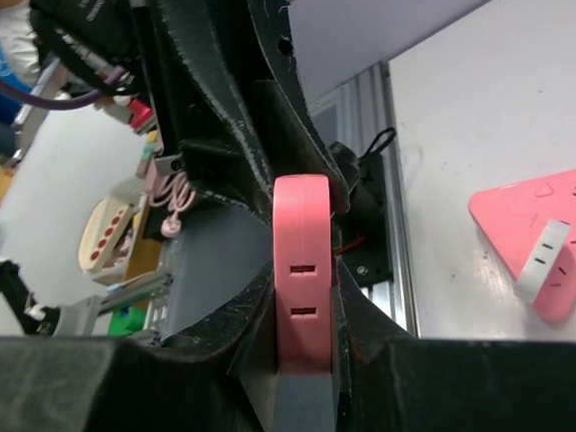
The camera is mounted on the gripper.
> If a visual-servo error is the white adapter's pixel position minus the pink plug's, does the x part of that error point right or left?
right
> Reading the picture like a line of English text, which of the white adapter or the pink plug would you reach last?
the white adapter
